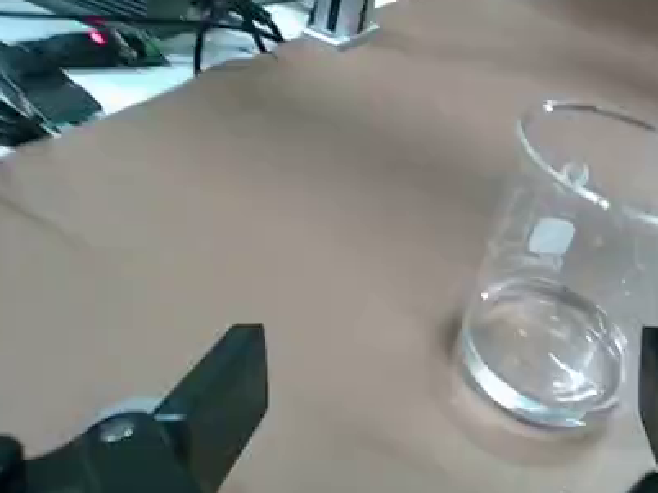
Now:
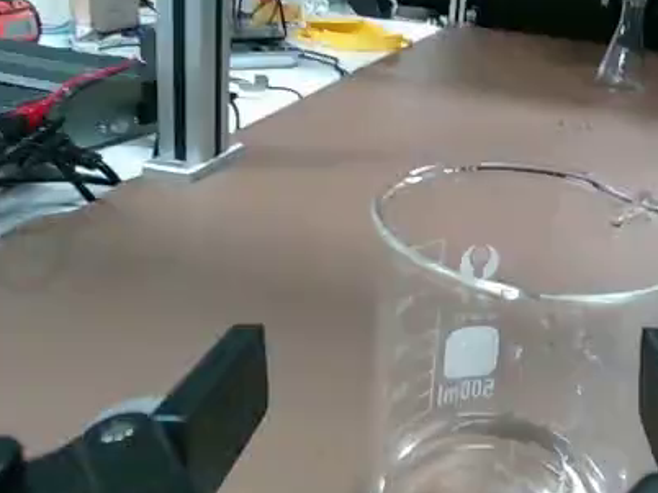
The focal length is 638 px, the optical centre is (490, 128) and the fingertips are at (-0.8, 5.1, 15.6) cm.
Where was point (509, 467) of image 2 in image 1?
[560, 320]
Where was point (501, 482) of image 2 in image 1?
[553, 327]
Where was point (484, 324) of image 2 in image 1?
[566, 219]
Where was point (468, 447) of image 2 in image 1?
[534, 300]
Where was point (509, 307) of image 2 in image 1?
[591, 211]
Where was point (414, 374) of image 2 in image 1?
[511, 241]
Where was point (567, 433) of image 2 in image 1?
[606, 308]
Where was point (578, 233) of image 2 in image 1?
[651, 172]
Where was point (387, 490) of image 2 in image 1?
[474, 312]
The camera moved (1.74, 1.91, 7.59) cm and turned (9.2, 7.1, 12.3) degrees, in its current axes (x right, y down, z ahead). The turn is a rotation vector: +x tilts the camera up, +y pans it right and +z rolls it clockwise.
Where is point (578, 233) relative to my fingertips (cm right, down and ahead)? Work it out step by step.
Match in image 1: (651, 172)
Lens distortion: small
With the camera's turn undone = (651, 172) rotated by (-9.2, -7.1, -12.3) degrees = (588, 247)
Shift in y = 247 - 233 = 14 px
Pixels from centre = 247 - 128 = 119 px
Depth = (focal length × move down - pixels from centre × move ahead) / shift = (638 × 1.91 - 119 × 7.59) / 14 = (1218.58 - 903.21) / 14 = 315.37 / 14 = 22.5 cm
Right of the camera = (x - centre x) × depth / focal length = (578 - 490) × 22.5 / 638 = 3.1 cm
Down from the camera = (y - centre y) × depth / focal length = (233 - 128) × 22.5 / 638 = 3.7 cm
From the fingertips = (right, down, depth) - fingertips = (3.1, 3.7, 22.5) - (-0.8, 5.1, 15.6) = (3.9, -1.4, 6.9) cm
Between the fingers? no
